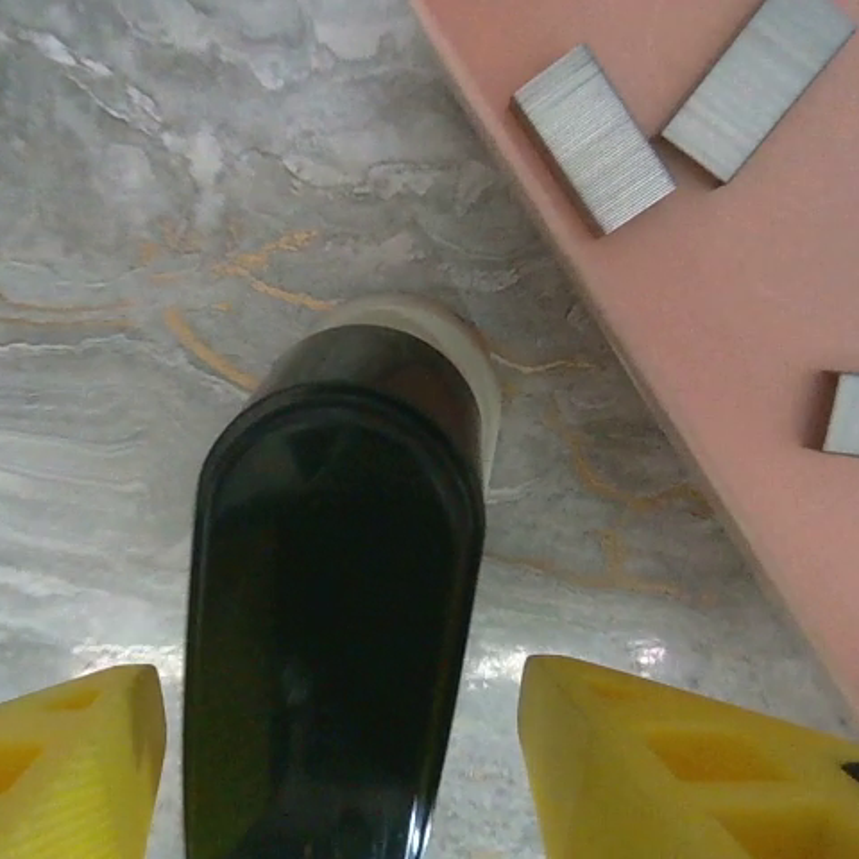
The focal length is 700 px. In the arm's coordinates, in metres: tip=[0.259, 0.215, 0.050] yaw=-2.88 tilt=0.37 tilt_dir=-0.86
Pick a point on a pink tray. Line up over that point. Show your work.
Pink tray: at (748, 287)
Where the gripper would land: (343, 694)
Gap right in the image ≈ 0.060 m
Gap up in the image ≈ 0.054 m
Image right, in the arm's axes = (cos(yaw), sin(yaw)) = (cos(-2.88), sin(-2.88)) = (-0.966, -0.259)
Image up, in the arm's axes = (-sin(yaw), cos(yaw)) = (0.259, -0.966)
Move = gap right × image right + gap up × image up = 0.060 × (-0.966, -0.259) + 0.054 × (0.259, -0.966) = (-0.044, -0.068) m
New position = tip + move = (0.259, 0.215) + (-0.044, -0.068) = (0.215, 0.147) m
Distance to move = √((-0.044)² + (-0.068)²) = 0.081 m
Lined up to begin with (within 0.02 m)? 0.081 ≥ 0.02, so no
